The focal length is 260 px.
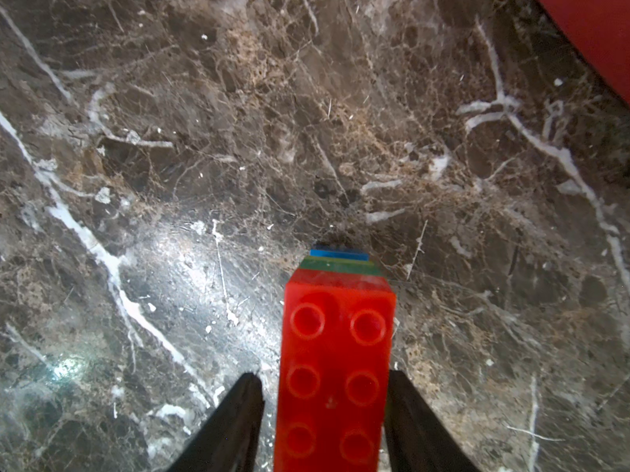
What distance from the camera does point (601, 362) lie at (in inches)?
6.05

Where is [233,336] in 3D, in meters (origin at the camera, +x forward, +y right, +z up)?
(0.170, -0.051, -0.059)

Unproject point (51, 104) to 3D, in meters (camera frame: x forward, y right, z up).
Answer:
(0.167, -0.162, 0.075)

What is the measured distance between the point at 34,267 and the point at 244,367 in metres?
0.150

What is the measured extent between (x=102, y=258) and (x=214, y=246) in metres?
0.074

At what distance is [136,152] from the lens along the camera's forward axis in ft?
0.542

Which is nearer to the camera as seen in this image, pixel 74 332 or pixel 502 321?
pixel 502 321

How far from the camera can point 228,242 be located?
0.542 feet

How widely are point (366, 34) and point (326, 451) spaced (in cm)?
18.2

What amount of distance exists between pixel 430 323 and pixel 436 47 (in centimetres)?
15.0

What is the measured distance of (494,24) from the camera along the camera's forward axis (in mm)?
144

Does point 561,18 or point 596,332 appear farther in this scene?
point 596,332

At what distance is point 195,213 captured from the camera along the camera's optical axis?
16.5cm

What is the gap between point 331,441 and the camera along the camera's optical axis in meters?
0.074

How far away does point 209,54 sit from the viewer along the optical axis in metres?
0.157

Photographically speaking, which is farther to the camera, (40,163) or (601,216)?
(40,163)

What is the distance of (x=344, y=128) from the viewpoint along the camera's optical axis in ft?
0.507

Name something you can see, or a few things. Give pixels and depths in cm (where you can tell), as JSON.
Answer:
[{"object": "long red brick", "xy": [334, 408], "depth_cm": 7.3}, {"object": "green band", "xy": [338, 268]}]
